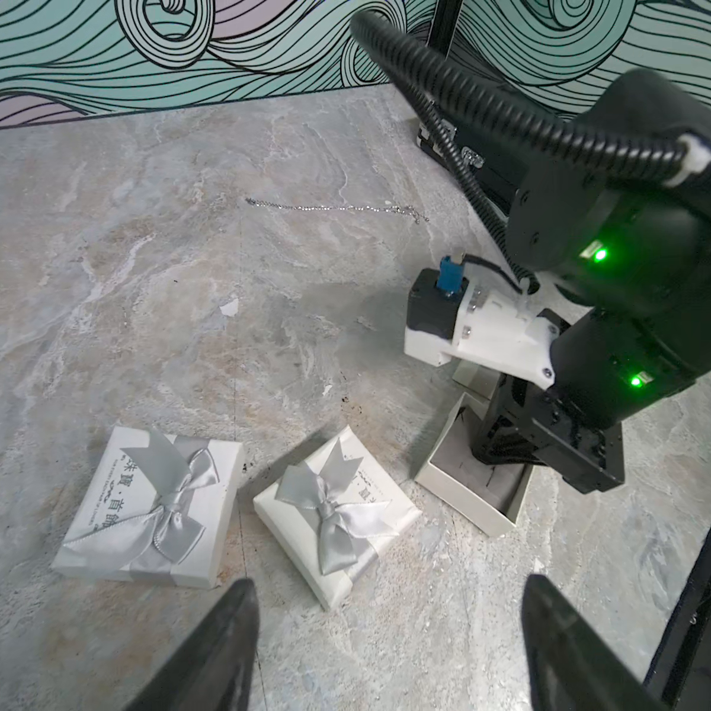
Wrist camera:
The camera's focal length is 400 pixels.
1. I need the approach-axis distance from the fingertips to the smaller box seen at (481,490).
Around 15.4 centimetres.
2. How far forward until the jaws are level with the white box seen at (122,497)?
Around 10.1 centimetres.
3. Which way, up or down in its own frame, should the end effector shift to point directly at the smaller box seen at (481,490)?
Down.
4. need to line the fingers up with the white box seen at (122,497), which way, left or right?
Left.
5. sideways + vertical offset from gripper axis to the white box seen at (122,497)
Left 14.5 centimetres / down 7.1 centimetres.
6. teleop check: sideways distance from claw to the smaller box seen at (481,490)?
Right 6.6 centimetres.
